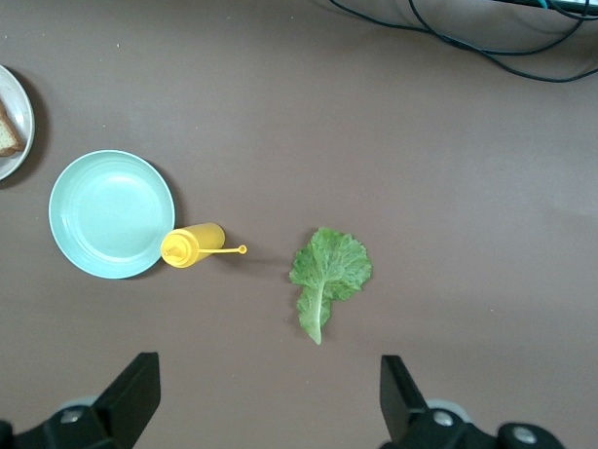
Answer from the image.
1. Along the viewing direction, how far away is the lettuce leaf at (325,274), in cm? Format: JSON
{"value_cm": 57.7}
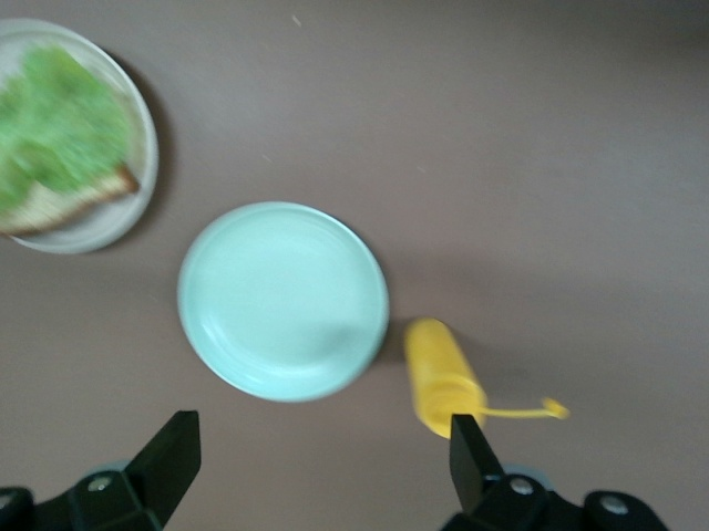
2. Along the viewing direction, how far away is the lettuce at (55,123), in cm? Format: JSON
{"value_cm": 36.8}
